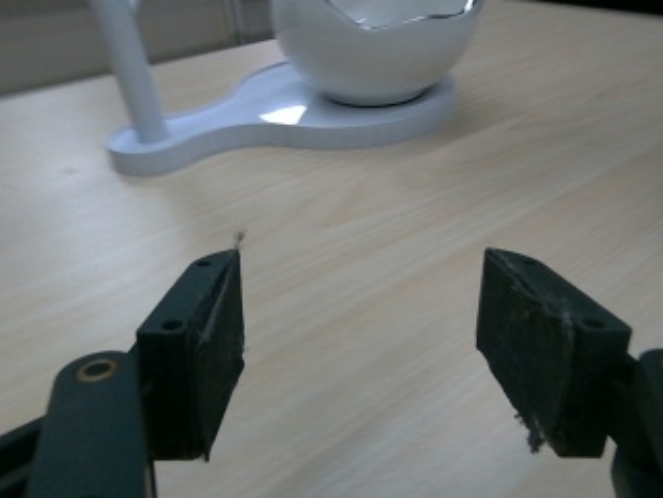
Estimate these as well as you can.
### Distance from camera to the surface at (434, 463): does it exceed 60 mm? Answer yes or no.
Yes.

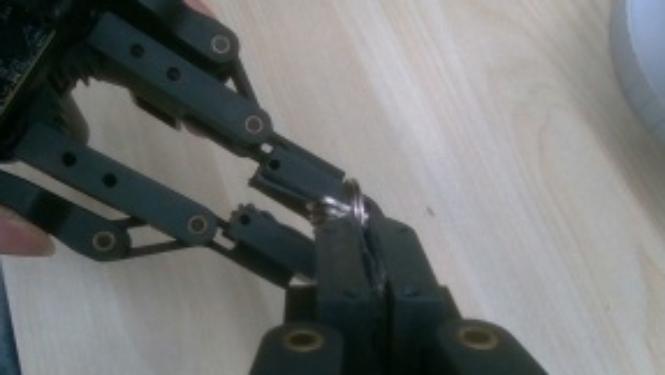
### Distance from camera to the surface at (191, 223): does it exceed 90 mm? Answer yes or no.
Yes.

